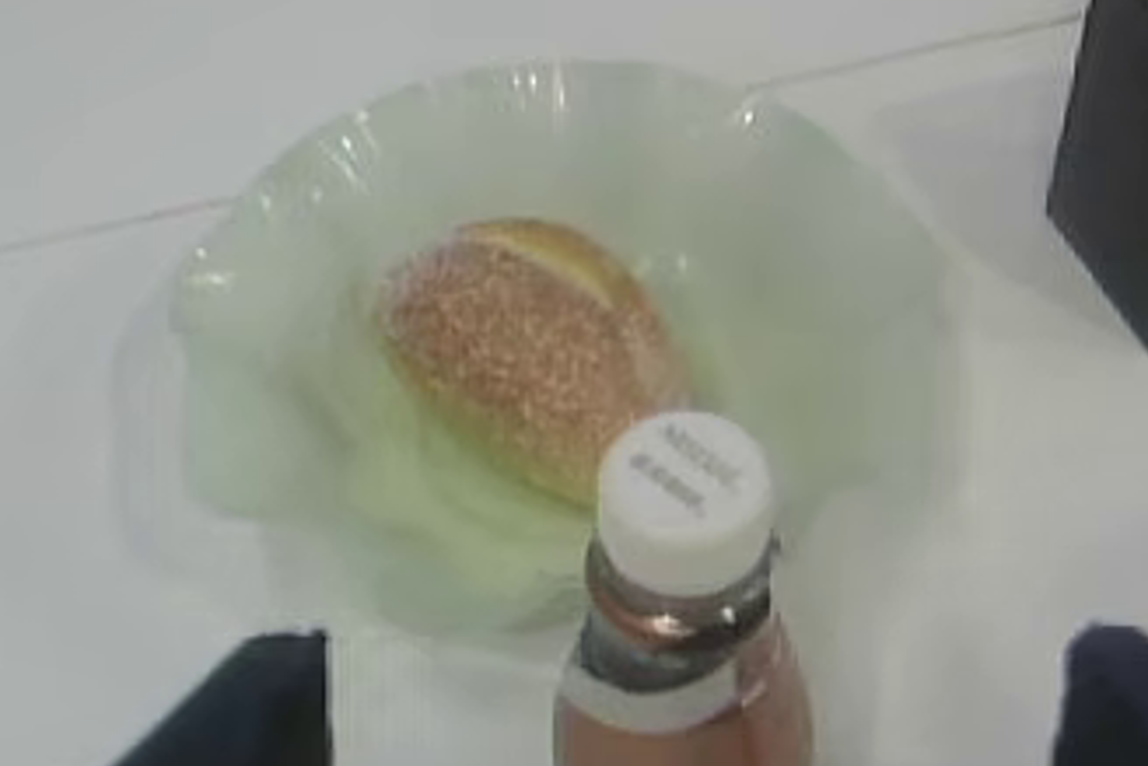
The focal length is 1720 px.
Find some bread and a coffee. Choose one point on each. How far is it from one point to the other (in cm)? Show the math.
Bread: pixel (526, 362), depth: about 46.4 cm
Coffee: pixel (684, 711), depth: about 33.2 cm
Offset in the image plane: about 7.5 cm
Depth offset = 46.4 - 33.2 = 13.2 cm
Straight-line distance = sqrt(offset in the image plane^2 + depth offset^2) = sqrt(7.5^2 + 13.2^2) = 15.2 cm
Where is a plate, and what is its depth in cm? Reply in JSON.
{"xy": [841, 267], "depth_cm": 51.6}
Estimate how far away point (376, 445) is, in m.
0.515
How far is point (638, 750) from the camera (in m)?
0.340
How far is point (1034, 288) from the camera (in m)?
0.559
